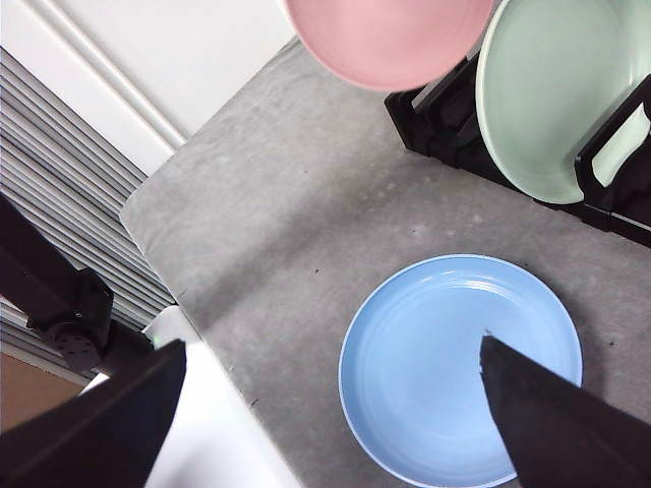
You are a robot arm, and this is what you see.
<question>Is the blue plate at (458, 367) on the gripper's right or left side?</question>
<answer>Right.</answer>
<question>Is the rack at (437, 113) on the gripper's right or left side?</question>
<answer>Right.</answer>
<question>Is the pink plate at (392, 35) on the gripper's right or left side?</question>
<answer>Right.</answer>
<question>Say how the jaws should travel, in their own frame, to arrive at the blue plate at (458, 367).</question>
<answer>10.5 cm to the right, 16.7 cm down and 22.0 cm forward.</answer>
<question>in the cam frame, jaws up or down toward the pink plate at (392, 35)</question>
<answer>Up.</answer>
